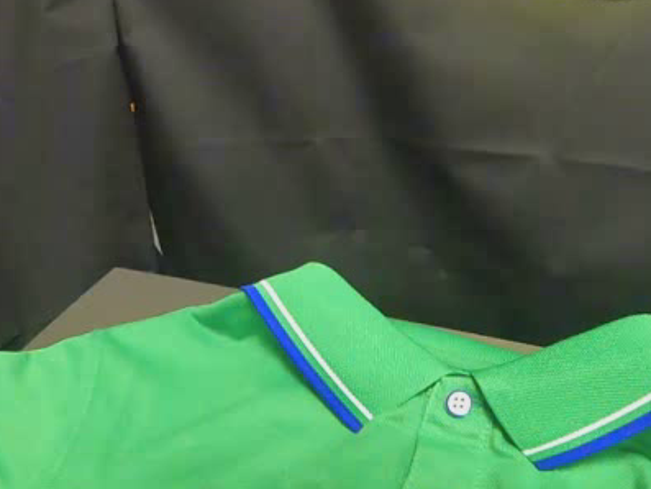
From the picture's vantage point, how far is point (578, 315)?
73.5 cm

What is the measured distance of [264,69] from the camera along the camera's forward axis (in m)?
0.701

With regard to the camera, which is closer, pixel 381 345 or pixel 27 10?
pixel 381 345

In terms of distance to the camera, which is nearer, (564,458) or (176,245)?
(564,458)

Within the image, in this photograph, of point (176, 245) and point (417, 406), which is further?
point (176, 245)

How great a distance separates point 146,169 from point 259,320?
2.009 ft

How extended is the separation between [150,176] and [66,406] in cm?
62.8

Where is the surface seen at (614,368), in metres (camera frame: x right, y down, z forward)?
(0.098, 0.044, 0.158)

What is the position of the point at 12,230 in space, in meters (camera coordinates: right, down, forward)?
(-0.412, -0.043, 0.631)

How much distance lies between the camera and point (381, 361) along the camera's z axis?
196mm

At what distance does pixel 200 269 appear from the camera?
0.854 m

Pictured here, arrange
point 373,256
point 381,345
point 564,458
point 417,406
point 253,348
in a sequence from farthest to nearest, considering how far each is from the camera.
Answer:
point 373,256
point 253,348
point 381,345
point 417,406
point 564,458

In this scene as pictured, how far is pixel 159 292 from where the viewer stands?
305mm

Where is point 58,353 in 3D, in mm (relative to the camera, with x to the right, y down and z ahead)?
(-131, 55, 235)

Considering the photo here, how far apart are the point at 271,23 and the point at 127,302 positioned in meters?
0.537

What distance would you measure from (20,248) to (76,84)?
265mm

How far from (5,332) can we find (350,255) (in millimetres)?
518

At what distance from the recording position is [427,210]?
0.755 m

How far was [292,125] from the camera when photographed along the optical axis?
73.6 cm

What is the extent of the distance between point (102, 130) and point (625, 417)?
2.405 ft

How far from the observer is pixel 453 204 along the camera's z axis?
739mm

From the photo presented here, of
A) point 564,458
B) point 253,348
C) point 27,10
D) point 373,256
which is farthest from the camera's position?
point 373,256

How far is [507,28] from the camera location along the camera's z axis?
24.39 inches
